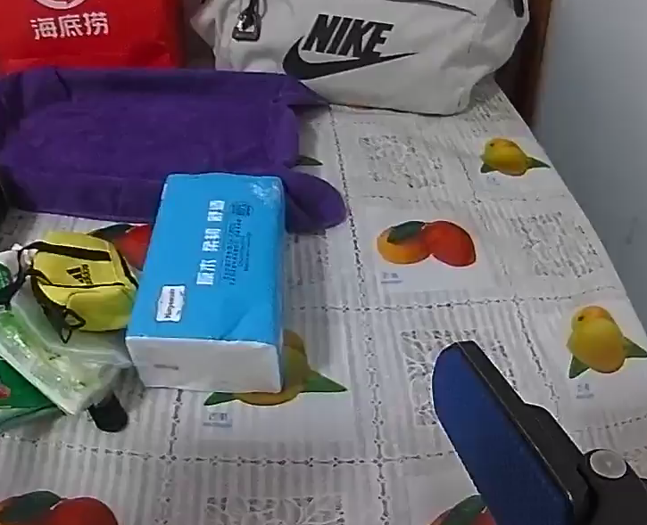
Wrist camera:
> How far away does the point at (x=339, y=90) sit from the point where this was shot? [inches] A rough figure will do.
23 inches
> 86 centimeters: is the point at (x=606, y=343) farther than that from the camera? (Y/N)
N
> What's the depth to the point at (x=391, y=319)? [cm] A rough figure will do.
39 centimeters
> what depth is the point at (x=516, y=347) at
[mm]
380 millimeters
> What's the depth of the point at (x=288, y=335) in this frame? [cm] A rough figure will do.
38 centimeters
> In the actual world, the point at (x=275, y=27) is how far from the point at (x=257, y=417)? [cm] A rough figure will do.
41 centimeters
